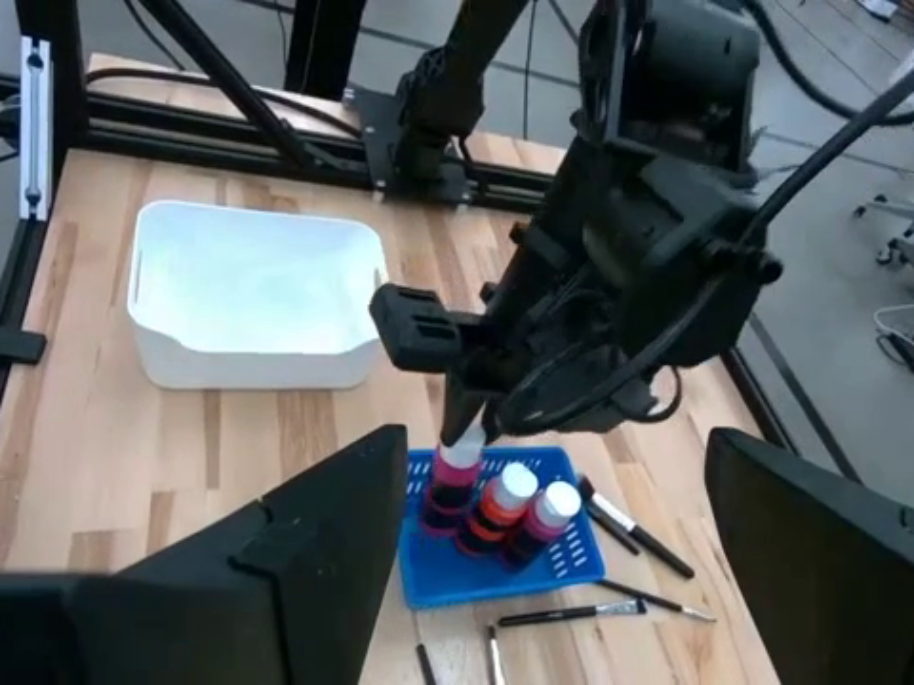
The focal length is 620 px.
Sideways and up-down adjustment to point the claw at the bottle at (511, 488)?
0.5cm to the left, 18.6cm down
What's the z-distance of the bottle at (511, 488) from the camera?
42.7cm
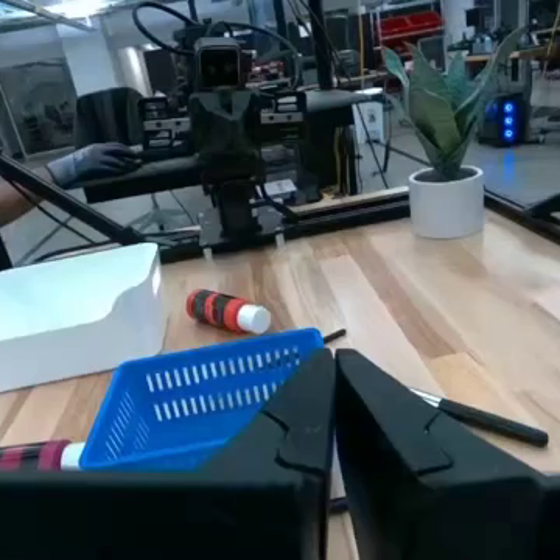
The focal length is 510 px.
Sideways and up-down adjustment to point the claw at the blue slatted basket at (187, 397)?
8.8cm to the left, 16.2cm down
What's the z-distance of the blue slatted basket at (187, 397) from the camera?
38.7cm
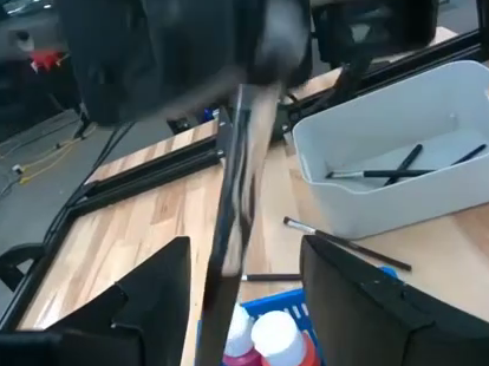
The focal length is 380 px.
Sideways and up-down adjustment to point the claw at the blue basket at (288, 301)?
4.5cm to the right, 12.6cm down
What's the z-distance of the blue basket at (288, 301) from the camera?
29.0cm
